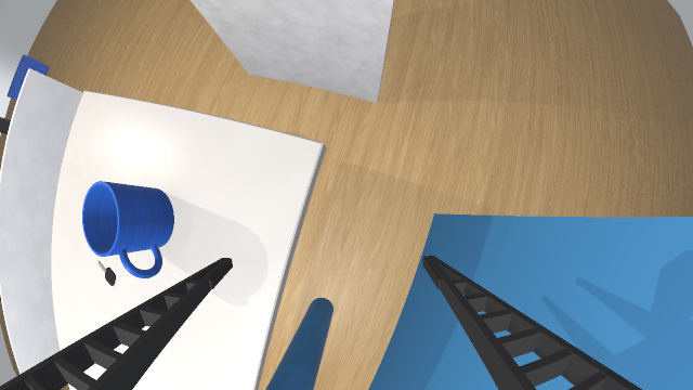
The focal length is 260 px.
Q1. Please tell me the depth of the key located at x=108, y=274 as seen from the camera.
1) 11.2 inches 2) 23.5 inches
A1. 1

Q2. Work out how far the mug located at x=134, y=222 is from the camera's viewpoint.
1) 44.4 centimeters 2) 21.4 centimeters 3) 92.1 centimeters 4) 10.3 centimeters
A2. 2

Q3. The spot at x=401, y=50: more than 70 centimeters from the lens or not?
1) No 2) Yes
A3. 2

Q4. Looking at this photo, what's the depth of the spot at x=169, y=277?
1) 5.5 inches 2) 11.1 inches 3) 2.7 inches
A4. 2

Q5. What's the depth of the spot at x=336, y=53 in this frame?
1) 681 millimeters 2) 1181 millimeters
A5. 1

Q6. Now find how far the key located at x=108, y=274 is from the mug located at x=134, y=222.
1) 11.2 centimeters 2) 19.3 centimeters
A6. 2

